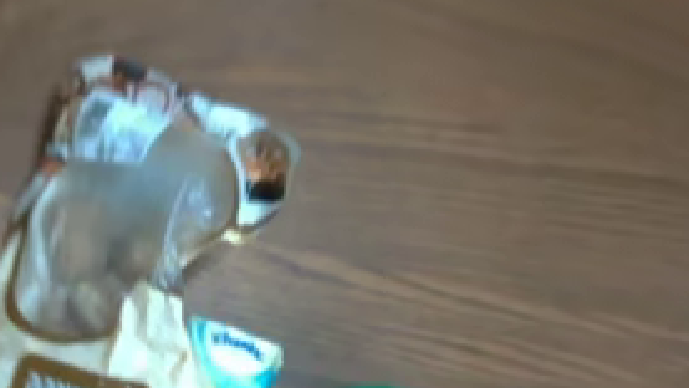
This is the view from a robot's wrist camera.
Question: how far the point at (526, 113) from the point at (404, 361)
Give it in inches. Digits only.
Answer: 8.5

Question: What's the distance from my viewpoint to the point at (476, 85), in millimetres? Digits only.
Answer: 585

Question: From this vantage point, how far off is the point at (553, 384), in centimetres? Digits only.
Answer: 51.5

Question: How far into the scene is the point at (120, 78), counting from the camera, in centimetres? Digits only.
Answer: 41.6

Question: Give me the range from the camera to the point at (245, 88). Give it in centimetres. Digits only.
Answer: 50.1

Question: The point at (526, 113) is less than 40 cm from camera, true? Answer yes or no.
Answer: no

